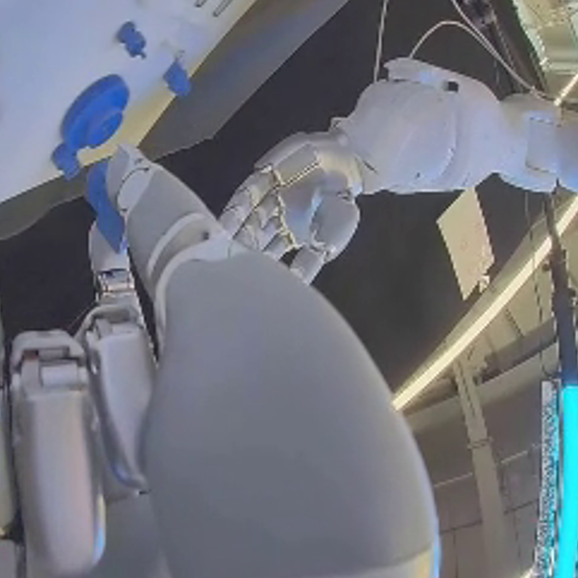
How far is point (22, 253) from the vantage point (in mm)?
620

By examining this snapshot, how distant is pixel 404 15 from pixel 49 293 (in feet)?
3.40

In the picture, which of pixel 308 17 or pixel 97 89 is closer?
pixel 97 89

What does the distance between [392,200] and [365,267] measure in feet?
0.68

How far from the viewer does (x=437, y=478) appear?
8.927 ft

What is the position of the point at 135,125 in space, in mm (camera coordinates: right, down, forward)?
(-163, -149, 313)

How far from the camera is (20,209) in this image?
223 millimetres

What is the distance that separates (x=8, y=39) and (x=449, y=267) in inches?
53.70

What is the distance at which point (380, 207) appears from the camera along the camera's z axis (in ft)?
3.65

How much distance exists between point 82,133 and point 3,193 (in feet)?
0.25

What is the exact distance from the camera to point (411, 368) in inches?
50.24

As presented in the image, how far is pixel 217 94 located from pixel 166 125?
0.11 meters

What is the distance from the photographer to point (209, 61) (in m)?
0.34

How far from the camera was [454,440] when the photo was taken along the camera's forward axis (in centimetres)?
286.0

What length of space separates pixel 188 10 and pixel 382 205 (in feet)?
3.27

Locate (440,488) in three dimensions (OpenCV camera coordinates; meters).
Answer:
(1.451, 1.395, 2.673)

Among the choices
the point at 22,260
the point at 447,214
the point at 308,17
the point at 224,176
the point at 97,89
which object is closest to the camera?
the point at 97,89

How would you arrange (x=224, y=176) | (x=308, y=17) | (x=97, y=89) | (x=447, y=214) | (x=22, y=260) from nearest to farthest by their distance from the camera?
(x=97, y=89) → (x=308, y=17) → (x=22, y=260) → (x=224, y=176) → (x=447, y=214)

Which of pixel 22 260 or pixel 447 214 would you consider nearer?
pixel 22 260

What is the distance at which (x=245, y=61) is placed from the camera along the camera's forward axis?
454mm

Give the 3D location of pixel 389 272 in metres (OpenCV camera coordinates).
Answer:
(0.366, -0.048, 1.171)

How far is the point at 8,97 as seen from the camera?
0.11m

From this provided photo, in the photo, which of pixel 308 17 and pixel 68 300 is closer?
pixel 308 17
